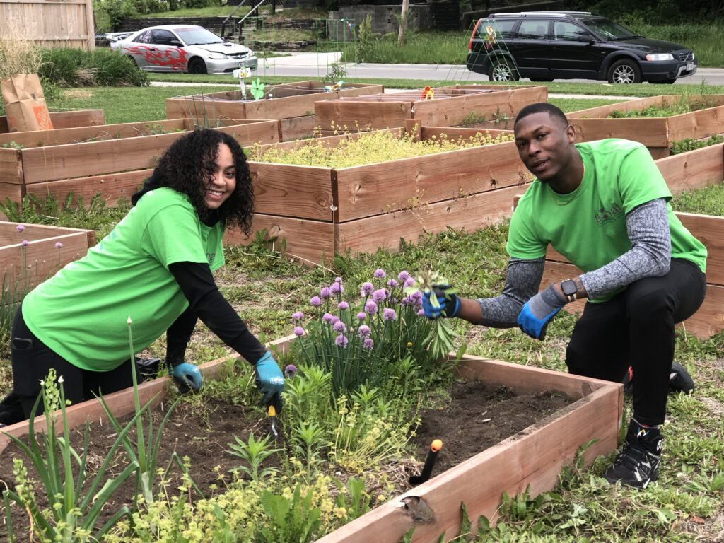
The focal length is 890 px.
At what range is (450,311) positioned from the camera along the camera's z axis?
10.8ft

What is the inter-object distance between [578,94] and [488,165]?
8565 millimetres

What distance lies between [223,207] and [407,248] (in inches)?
116

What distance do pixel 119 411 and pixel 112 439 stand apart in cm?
21

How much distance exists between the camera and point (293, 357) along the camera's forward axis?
11.6ft

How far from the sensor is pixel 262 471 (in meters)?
2.78

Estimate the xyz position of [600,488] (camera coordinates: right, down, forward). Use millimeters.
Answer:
(810, 735, 3014)

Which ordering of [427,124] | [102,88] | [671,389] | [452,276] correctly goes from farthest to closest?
[102,88] > [427,124] > [452,276] > [671,389]

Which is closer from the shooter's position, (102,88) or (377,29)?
(102,88)

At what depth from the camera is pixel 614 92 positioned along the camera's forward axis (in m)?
14.4

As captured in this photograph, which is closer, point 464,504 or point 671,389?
point 464,504

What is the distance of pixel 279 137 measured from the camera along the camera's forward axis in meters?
9.23

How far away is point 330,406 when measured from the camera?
3180 millimetres

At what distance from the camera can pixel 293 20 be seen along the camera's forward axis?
133 feet

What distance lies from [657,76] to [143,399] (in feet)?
53.2

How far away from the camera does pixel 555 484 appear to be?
9.91ft

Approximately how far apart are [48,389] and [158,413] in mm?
966

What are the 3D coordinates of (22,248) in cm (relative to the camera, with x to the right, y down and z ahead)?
(-180, -12, 471)

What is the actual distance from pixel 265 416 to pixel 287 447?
10.1 inches

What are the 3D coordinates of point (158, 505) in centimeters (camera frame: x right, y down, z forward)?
(-51, 59, 224)

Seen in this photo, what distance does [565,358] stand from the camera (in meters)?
4.17

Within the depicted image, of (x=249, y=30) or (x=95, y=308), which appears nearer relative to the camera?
(x=95, y=308)

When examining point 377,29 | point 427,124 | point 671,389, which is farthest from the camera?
point 377,29
